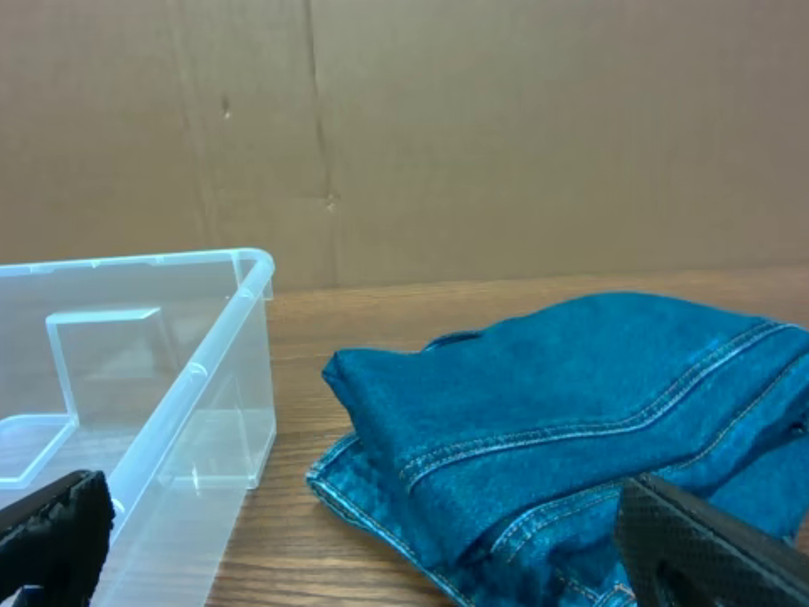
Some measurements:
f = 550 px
To line the gripper up with the denim garment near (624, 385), it needs to move 167 mm to the right.
The sideways correction needed to align the end effector with the container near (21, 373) is 275 mm to the left.
Looking through the camera, the container is about 434 mm away.
